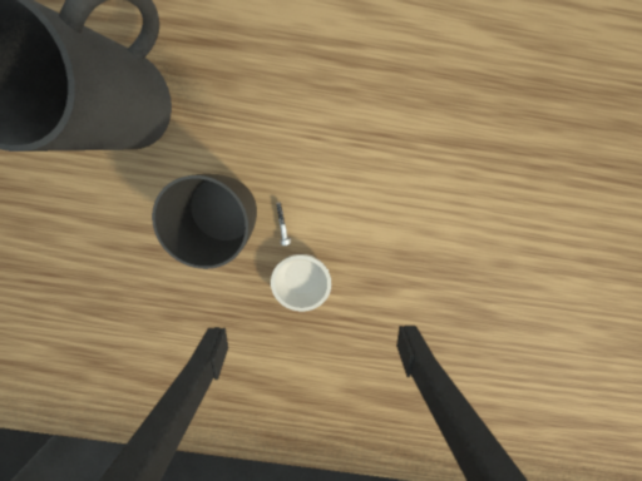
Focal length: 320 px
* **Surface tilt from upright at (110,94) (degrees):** 0°
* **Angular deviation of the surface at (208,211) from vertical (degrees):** 90°
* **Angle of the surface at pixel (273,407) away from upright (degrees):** 90°
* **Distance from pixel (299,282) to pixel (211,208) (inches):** 4 in
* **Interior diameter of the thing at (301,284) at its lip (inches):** 2 in
